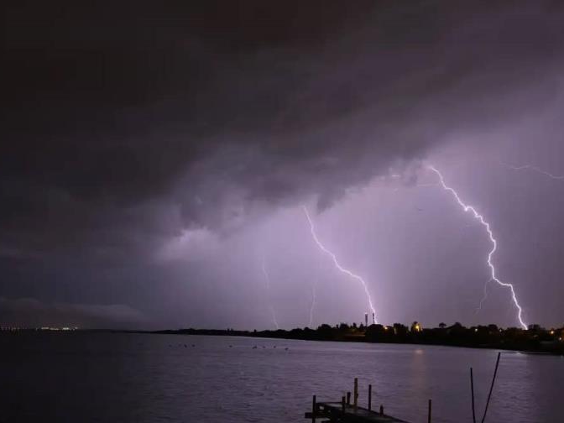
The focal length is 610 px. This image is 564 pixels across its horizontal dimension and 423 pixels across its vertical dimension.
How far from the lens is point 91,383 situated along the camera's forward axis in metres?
69.0

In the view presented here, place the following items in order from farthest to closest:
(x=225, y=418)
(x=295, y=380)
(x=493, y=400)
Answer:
(x=295, y=380)
(x=493, y=400)
(x=225, y=418)

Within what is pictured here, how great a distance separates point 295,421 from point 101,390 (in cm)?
2702

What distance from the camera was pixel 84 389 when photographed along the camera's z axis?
62.8 m

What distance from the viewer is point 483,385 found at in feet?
242

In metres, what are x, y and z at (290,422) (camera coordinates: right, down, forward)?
(0.62, 14.77, 42.96)

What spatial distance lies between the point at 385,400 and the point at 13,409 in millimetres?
32077

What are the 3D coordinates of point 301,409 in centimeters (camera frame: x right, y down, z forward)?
(157, 1580, 4887)

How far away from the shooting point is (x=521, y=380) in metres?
79.5

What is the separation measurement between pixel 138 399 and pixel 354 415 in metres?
27.9

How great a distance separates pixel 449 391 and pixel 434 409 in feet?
50.3

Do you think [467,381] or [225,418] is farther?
[467,381]

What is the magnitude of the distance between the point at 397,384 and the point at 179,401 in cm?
2999

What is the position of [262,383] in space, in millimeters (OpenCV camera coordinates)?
(-2298, 20027, 71632)

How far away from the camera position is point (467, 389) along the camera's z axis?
67.5m

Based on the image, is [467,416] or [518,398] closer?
[467,416]

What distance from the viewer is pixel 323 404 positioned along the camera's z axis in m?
37.7

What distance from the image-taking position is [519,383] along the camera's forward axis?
245ft

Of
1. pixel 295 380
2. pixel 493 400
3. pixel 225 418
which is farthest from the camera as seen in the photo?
pixel 295 380

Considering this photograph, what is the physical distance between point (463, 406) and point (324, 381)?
25200mm

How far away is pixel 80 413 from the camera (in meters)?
46.9

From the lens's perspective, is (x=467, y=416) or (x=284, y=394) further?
(x=284, y=394)

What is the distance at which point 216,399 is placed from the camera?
5546 centimetres
